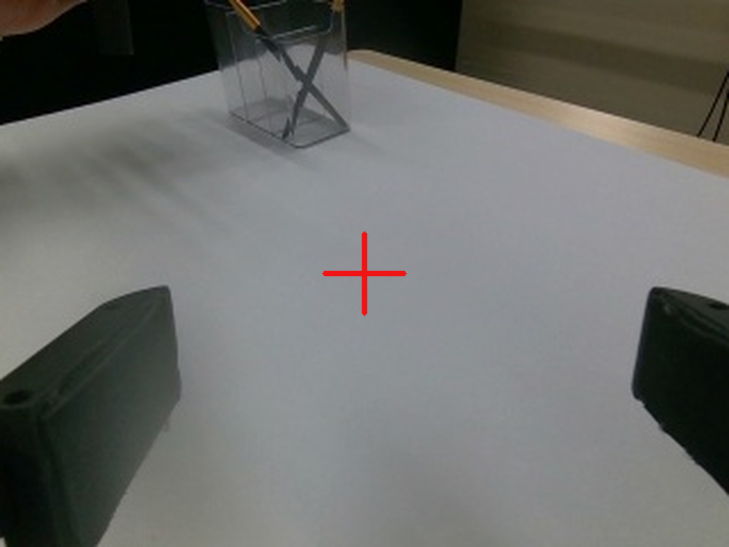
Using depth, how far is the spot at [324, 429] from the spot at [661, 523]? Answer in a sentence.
From the spot at [324, 429] to the spot at [661, 523] it is 12.3 cm.

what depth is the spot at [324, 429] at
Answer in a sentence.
Measured from the camera, the spot at [324, 429] is 20.1 cm away.

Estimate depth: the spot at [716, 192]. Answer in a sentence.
The camera is separated from the spot at [716, 192] by 32.4 cm.

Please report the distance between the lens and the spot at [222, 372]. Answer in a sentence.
Looking through the camera, the spot at [222, 372] is about 22.8 cm away.

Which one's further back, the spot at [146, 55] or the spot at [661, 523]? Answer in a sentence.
Between the spot at [661, 523] and the spot at [146, 55], the one that lies farther from the camera is the spot at [146, 55].

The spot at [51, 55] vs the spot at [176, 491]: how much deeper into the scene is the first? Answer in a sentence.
The depth gap between the spot at [176, 491] and the farther spot at [51, 55] is 51.9 cm.

